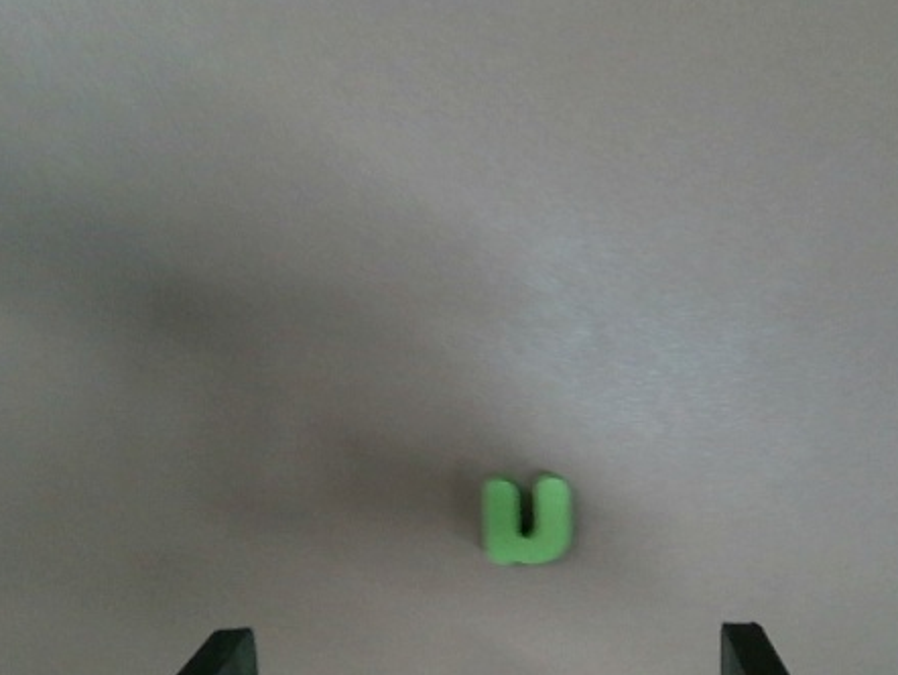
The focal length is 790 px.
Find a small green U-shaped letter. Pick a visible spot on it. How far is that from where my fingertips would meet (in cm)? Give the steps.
Where the fingertips would meet: at (491, 639), depth ≈ 16.4 cm
Small green U-shaped letter: at (508, 543), depth ≈ 22.3 cm
Forward = object depth - fingertip depth = 22.3 - 16.4 = 5.9 cm
Right of the fingertips ≈ 0.1 cm
Down from the fingertips ≈ -0.6 cm
Straight-line distance = √(forward² + right² + down²) = √(5.9² + 0.1² + (-0.6)²) = 5.9 cm
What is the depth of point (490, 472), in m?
0.227
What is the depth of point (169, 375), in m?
0.216
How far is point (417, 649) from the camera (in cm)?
22.8
